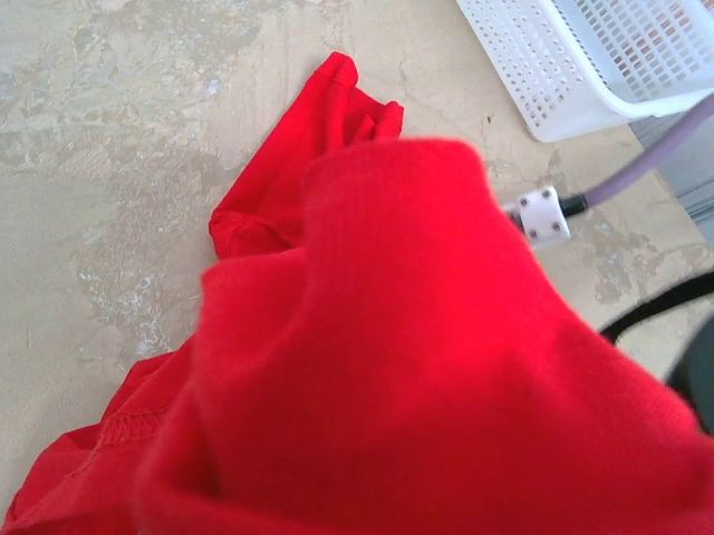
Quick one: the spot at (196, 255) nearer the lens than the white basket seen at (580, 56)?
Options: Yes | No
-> Yes
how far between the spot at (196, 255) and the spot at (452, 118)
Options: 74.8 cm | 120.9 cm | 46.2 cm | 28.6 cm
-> 28.6 cm
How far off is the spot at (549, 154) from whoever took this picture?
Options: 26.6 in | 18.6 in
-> 18.6 in
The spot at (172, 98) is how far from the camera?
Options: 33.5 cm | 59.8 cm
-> 33.5 cm
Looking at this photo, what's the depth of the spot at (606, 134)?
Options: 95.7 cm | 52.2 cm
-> 52.2 cm
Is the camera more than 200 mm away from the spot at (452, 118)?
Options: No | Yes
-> Yes
